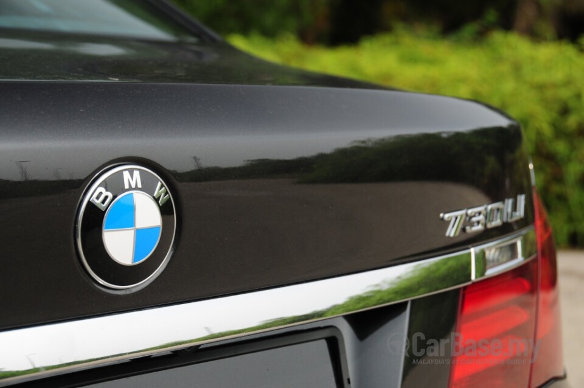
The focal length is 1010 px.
the bmw roundel badge at (125,226) depth from viewpoint = 72 cm
required jaw opening for the bmw roundel badge at (125,226) = 9 cm
true distance the bmw roundel badge at (125,226) to the 730li chrome lettering at (485,216) = 34 cm
the 730li chrome lettering at (485,216) depth (from camera) = 89 cm
